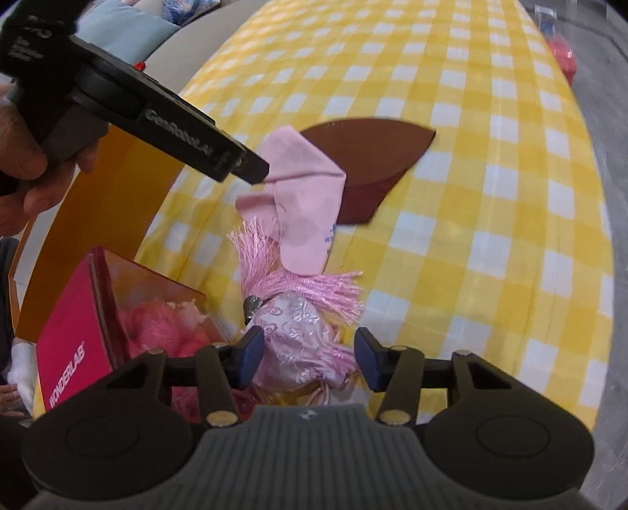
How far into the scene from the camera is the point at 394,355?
0.095m

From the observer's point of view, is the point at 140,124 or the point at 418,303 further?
the point at 418,303

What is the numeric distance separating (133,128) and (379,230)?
165mm

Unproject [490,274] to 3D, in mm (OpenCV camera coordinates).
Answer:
(115, 6, 163)

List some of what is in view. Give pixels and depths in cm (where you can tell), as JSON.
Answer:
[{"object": "brocade pouch", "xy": [302, 337]}, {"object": "clear red box", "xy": [129, 297]}, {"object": "orange board", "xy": [106, 188], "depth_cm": 25.0}, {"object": "pink tassel", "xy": [298, 283], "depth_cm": 19.8}]

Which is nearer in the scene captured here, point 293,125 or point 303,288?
point 303,288

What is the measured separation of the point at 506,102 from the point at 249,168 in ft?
0.796

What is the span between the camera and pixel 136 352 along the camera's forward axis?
0.375 ft

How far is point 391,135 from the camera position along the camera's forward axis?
0.226m

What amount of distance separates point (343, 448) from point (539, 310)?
16.7cm

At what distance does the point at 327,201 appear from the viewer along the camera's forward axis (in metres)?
0.221

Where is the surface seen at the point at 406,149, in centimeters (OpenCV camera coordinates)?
(7.7, -9.3, 21.6)

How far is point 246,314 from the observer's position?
21.0 cm

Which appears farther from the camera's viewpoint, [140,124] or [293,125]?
[293,125]

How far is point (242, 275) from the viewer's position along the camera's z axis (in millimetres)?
230

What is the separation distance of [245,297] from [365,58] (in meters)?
0.306

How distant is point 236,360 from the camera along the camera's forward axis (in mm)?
98

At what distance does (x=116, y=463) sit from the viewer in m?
0.036
